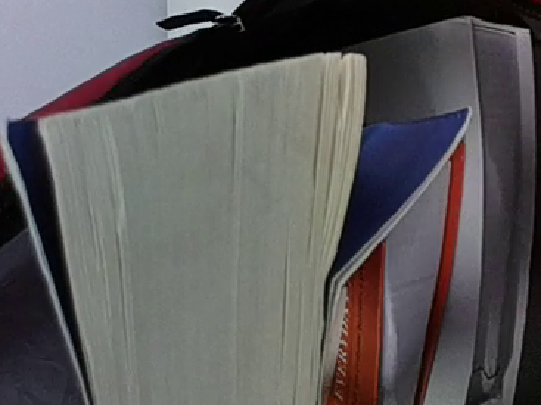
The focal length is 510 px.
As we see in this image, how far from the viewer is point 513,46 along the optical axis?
185 millimetres

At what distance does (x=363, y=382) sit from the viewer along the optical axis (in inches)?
7.97

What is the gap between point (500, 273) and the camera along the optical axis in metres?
0.193

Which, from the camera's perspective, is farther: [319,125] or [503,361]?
[503,361]

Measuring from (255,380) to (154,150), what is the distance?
31 millimetres

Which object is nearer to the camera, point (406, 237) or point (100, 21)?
point (406, 237)

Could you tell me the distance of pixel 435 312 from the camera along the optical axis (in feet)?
0.643

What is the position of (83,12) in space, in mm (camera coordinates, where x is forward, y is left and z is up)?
(686, 277, 284)

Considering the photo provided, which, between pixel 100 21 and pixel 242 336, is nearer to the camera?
pixel 242 336

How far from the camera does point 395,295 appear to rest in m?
0.195

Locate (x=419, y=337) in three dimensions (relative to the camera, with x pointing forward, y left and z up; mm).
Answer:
(197, -61, -55)

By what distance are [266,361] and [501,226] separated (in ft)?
0.517

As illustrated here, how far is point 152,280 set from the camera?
56mm

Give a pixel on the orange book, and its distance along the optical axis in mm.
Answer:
(360, 363), 204 mm

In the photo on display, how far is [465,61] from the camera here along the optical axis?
0.175 metres

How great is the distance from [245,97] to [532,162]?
18.0cm

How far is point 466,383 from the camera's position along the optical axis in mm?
190

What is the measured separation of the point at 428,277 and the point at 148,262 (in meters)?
0.161
